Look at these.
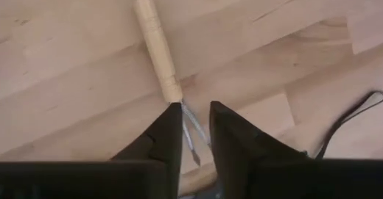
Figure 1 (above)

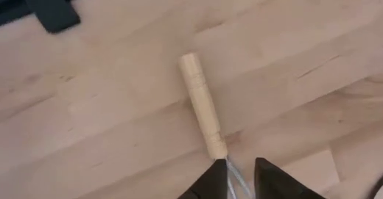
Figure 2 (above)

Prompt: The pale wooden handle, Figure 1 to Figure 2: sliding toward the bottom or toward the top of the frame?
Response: toward the bottom

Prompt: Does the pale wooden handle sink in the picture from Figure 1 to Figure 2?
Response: yes

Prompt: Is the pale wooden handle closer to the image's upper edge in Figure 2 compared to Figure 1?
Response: no

